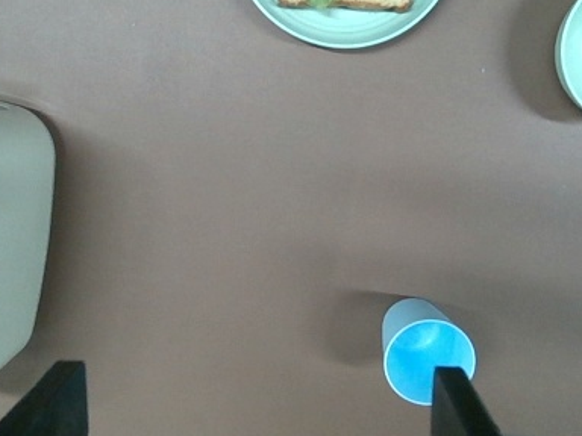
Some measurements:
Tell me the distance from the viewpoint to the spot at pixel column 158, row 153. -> 0.553m
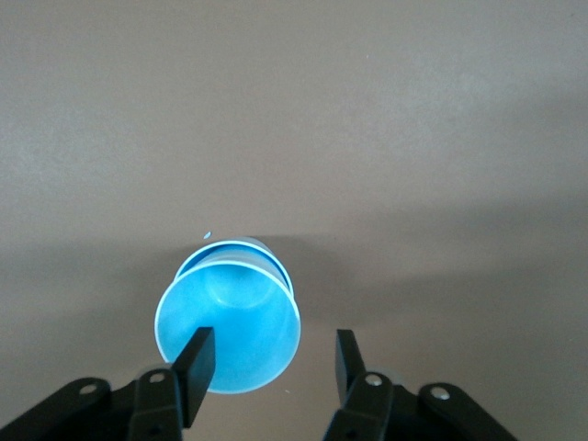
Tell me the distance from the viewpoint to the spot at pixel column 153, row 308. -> 0.300m
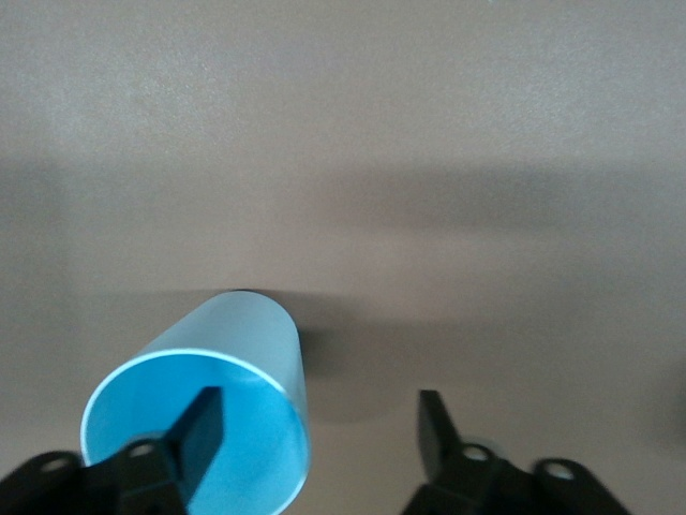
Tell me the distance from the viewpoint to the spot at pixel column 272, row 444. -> 0.177m
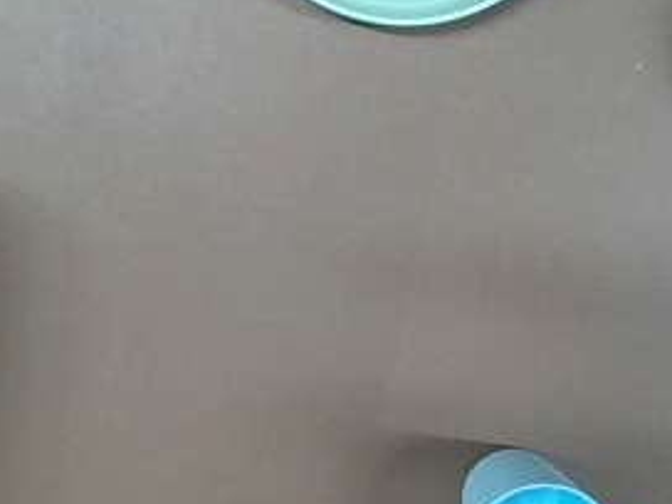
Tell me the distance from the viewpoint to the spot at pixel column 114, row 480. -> 0.559m
